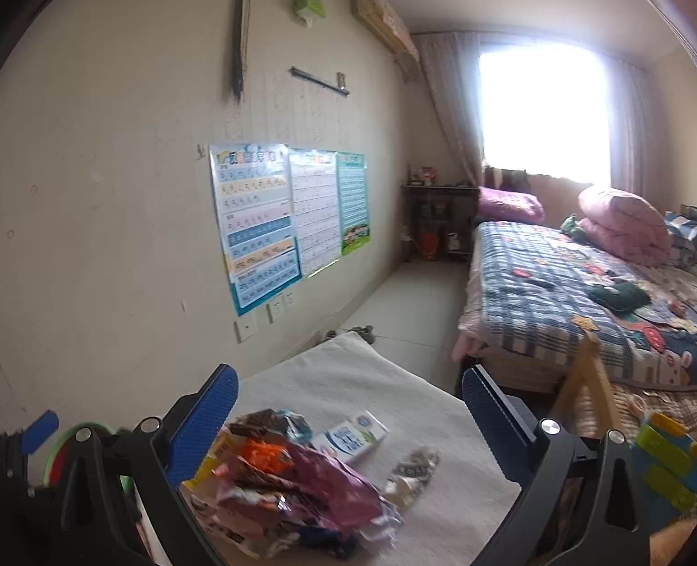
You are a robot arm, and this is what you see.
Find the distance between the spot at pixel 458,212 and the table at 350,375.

243.6 cm

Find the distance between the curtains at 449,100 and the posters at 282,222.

224.1 cm

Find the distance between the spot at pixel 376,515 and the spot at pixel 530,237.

170.7 cm

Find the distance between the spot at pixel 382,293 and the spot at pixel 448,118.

183.5 cm

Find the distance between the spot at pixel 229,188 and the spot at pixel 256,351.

60.4 cm

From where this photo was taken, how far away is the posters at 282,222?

107.2 cm

